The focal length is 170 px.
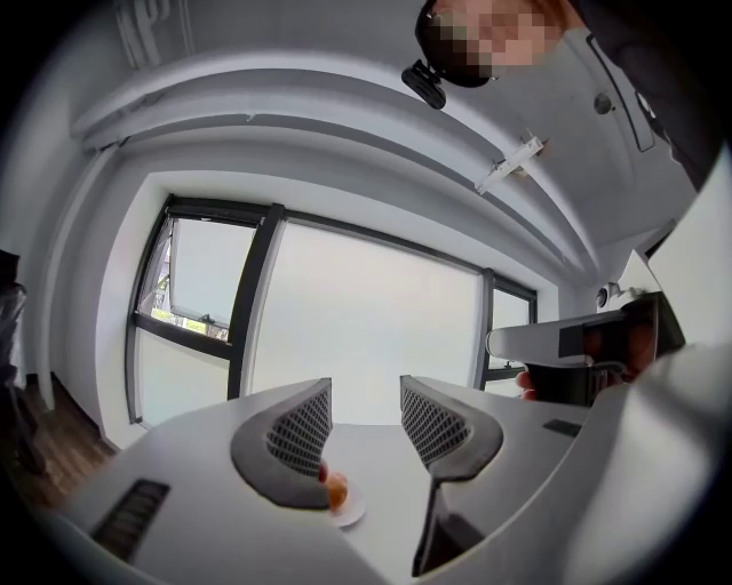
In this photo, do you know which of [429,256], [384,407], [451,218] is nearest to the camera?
[451,218]

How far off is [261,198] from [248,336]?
0.772 metres

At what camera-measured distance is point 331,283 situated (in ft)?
3.311

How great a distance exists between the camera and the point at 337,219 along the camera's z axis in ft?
3.247

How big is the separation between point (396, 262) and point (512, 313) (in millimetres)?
1310

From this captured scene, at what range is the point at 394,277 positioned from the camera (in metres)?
1.125

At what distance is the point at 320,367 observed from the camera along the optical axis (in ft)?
3.073

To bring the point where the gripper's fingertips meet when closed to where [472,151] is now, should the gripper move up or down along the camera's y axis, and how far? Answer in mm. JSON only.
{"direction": "up", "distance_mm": 728}

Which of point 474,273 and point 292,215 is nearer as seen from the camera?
point 292,215

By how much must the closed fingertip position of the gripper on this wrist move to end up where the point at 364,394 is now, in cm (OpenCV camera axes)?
(-2.0, 56.7, 87.4)

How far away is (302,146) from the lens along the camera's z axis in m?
0.706

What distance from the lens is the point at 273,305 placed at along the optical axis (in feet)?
2.972

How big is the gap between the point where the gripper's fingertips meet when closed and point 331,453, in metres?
0.536

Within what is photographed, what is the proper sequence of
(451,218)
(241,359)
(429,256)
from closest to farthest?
(241,359), (451,218), (429,256)

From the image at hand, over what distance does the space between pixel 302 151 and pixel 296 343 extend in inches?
40.77

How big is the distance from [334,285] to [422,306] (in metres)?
0.611

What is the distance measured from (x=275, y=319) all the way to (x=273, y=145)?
94.8cm

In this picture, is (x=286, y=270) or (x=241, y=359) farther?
(x=286, y=270)

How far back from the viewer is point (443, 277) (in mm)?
1238

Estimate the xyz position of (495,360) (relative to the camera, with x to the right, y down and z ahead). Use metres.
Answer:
(1.141, 0.579, 1.261)

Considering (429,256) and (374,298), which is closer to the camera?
(374,298)

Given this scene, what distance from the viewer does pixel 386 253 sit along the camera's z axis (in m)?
1.130

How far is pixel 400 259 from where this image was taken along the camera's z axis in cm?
115.4

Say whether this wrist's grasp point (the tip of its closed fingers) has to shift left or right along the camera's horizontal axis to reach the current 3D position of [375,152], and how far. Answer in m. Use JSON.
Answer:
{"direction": "right", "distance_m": 0.040}

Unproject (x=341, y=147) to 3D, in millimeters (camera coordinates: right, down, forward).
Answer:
(-126, -750, 719)

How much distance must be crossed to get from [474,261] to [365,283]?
33.90 inches

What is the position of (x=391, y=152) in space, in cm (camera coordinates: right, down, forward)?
(12.7, -71.3, 71.4)
